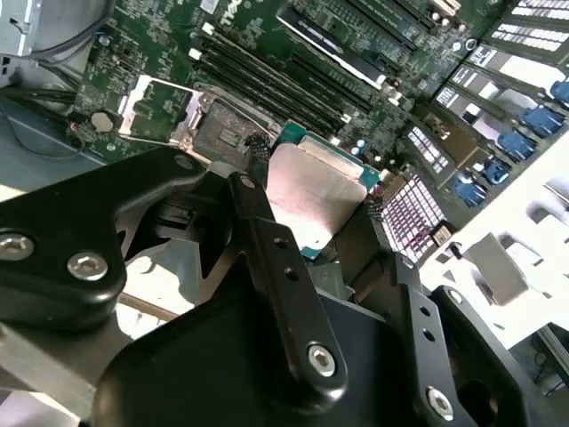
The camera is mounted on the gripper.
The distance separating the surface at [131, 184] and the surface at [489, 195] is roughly 22.7cm.
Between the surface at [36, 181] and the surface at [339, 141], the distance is 26.9cm.
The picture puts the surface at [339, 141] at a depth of 33.4cm.
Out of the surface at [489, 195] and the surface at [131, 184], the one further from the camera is the surface at [489, 195].
